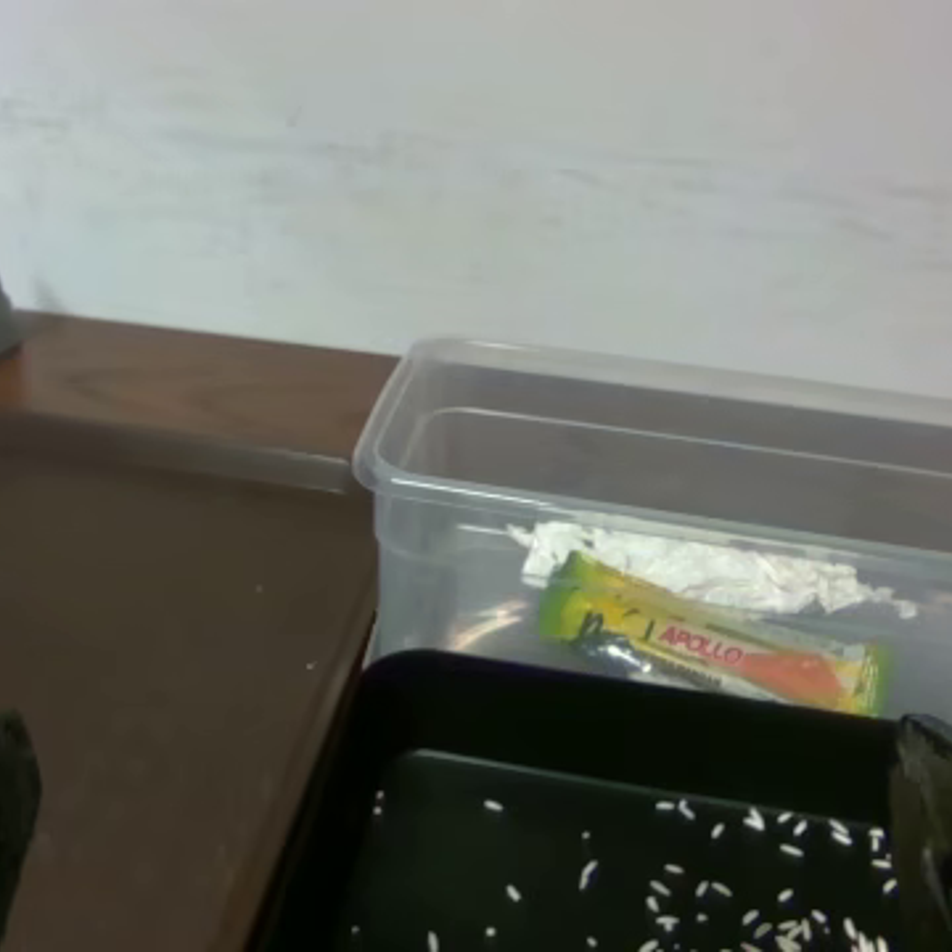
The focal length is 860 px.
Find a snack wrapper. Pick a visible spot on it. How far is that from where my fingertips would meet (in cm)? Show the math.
Where the fingertips would meet: at (445, 787), depth ≈ 9.5 cm
Snack wrapper: at (680, 643), depth ≈ 31.3 cm
Forward = object depth - fingertip depth = 31.3 - 9.5 = 21.8 cm
Right of the fingertips ≈ 8.5 cm
Down from the fingertips ≈ 2.8 cm
Distance = sqrt(forward^2 + right^2 + down^2) = sqrt(21.8^2 + 8.5^2 + 2.8^2) = 23.6 cm
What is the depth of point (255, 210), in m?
0.588
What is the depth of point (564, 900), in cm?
26.5
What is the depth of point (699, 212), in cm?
53.6
